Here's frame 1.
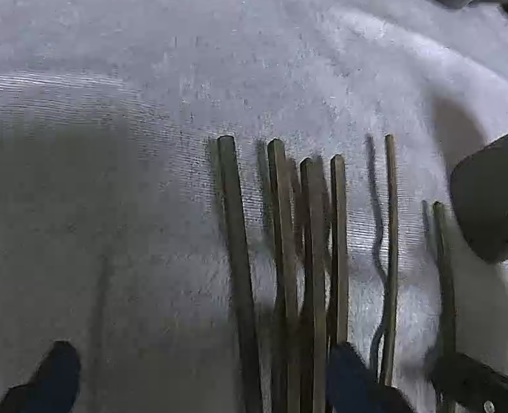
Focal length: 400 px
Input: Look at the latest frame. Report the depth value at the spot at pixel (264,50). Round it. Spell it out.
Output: twenty-one centimetres
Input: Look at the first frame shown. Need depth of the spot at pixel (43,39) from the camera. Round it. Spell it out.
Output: sixteen centimetres
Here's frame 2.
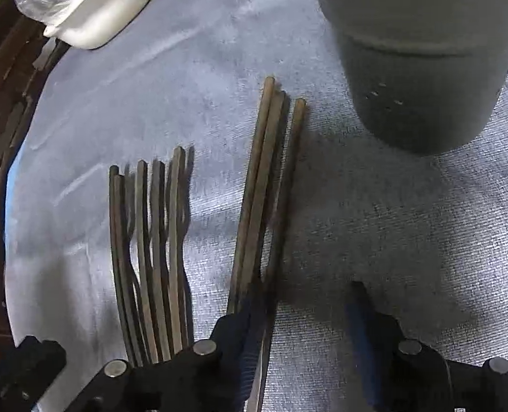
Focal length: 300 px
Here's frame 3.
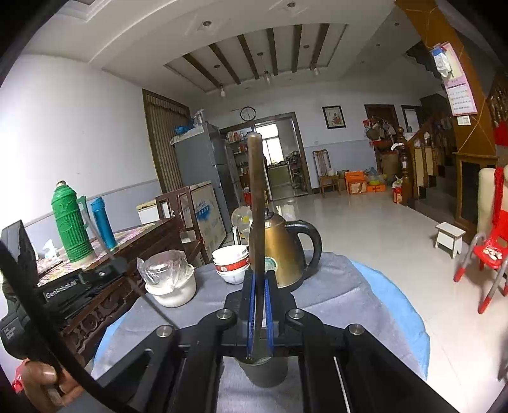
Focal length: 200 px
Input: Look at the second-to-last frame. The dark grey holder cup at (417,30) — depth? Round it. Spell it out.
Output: six centimetres
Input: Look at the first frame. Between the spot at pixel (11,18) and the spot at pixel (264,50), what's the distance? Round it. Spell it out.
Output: fourteen centimetres
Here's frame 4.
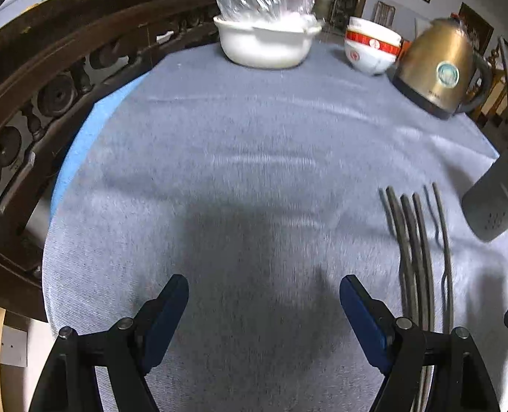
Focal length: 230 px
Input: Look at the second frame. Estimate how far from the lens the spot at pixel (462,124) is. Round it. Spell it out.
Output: ten centimetres
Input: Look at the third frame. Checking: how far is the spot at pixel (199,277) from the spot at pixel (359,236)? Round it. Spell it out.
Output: one hundred eighty-seven centimetres
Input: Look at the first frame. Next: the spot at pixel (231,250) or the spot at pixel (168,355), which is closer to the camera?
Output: the spot at pixel (168,355)
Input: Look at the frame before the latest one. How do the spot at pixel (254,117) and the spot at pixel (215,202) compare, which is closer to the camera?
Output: the spot at pixel (215,202)
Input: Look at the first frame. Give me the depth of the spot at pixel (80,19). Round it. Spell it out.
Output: seventeen centimetres
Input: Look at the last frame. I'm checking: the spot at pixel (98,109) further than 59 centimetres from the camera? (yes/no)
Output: no
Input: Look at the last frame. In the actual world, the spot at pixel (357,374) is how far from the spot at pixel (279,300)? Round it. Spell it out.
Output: eight centimetres
